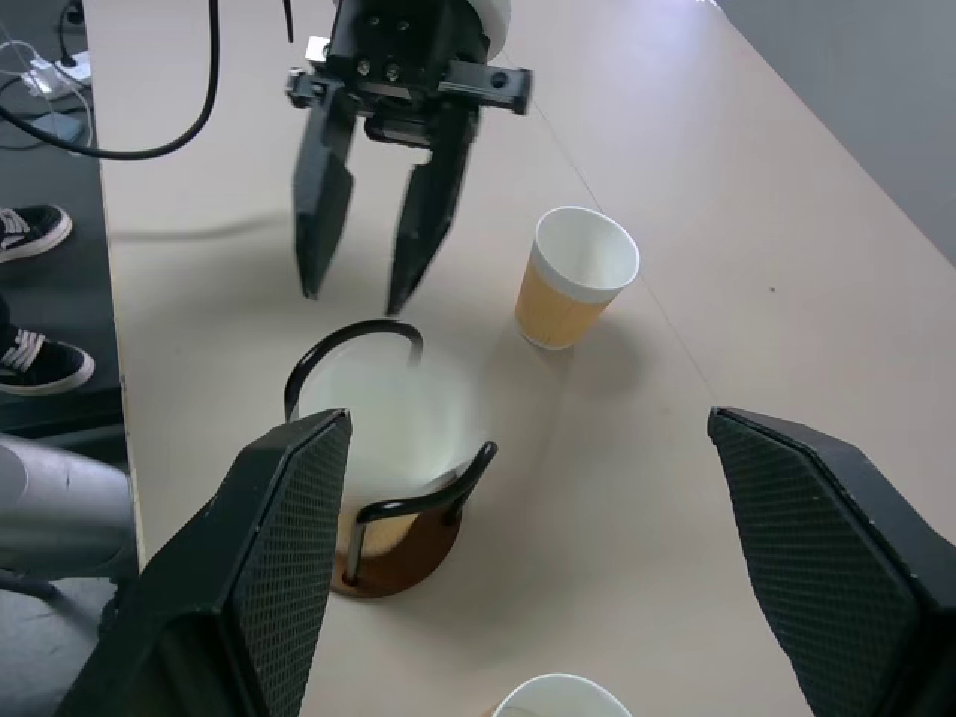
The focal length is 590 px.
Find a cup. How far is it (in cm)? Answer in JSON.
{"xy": [586, 260], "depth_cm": 40.9}
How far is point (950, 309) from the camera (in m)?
0.58
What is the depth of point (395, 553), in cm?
32.2
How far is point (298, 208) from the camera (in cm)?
19.6
